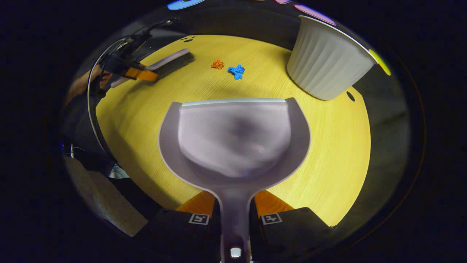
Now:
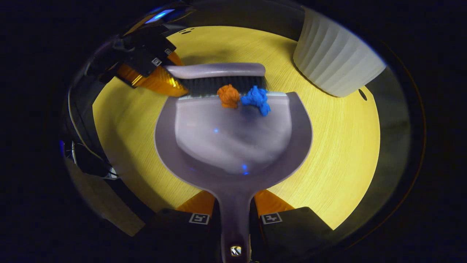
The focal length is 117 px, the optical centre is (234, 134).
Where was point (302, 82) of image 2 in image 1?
[295, 89]
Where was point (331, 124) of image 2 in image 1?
[320, 125]
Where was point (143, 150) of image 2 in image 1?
[148, 148]
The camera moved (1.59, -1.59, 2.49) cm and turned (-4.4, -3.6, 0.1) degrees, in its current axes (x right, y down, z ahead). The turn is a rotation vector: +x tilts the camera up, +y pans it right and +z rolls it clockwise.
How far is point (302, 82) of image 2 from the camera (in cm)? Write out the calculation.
Match in image 1: (295, 89)
Lens distortion: too large to triangulate
Depth: about 19.7 cm
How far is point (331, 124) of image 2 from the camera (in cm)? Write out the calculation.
Match in image 1: (320, 125)
Lens distortion: too large to triangulate
Depth: about 16.8 cm
